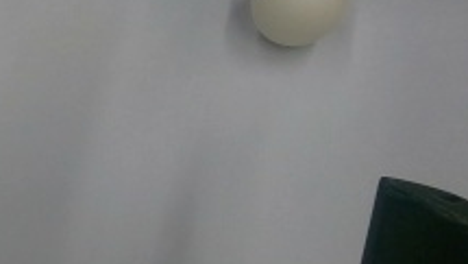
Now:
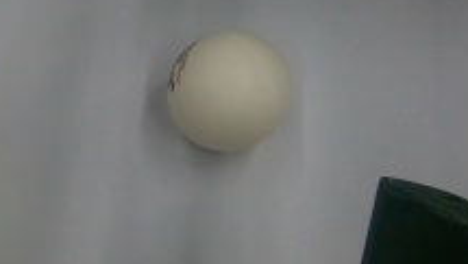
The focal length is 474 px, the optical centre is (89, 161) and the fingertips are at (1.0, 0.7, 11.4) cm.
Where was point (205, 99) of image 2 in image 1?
[278, 3]
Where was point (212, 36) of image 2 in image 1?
out of view
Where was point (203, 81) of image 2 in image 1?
out of view
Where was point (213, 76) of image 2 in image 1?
out of view
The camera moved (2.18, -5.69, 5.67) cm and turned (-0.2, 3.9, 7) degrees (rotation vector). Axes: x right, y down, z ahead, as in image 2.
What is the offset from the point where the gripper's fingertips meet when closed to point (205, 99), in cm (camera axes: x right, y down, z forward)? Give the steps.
Match in image 1: (278, 3)
Lens distortion: small
Without the rotation = (278, 3) rotated by (0.2, -3.9, -7) degrees = (222, -15)
Shift in y = -15 - 99 = -114 px
Pixels from centre = -15 - 161 = -176 px
Depth = (focal length * move down - pixels from centre * move ahead) / shift = (474 * (-5.69) - (-176) * 5.67) / (-114) = (-2697.06 - (-997.92)) / (-114) = -1699.14 / (-114) = 14.9 cm
Right of the camera = (x - centre x) * depth / focal length = (205 - 89) * 14.9 / 474 = 3.6 cm
Down from the camera = (y - centre y) * depth / focal length = (99 - 161) * 14.9 / 474 = -1.9 cm
Offset = (right, down, depth) - fingertips = (3.6, -1.9, 14.9) - (1.0, 0.7, 11.4) = (2.6, -2.6, 3.5) cm
Between the fingers? no
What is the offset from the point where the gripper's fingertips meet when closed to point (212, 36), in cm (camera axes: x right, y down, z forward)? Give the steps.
Match in image 1: out of view, so can't triangulate
Depth: about 15.2 cm
Right of the camera = (x - centre x) * depth / focal length = (212 - 89) * 15.2 / 474 = 3.9 cm
Down from the camera = (y - centre y) * depth / focal length = (36 - 161) * 15.2 / 474 = -4.0 cm
Offset = (right, down, depth) - fingertips = (3.9, -4.0, 15.2) - (1.0, 0.7, 11.4) = (2.9, -4.7, 3.8) cm
Between the fingers? no
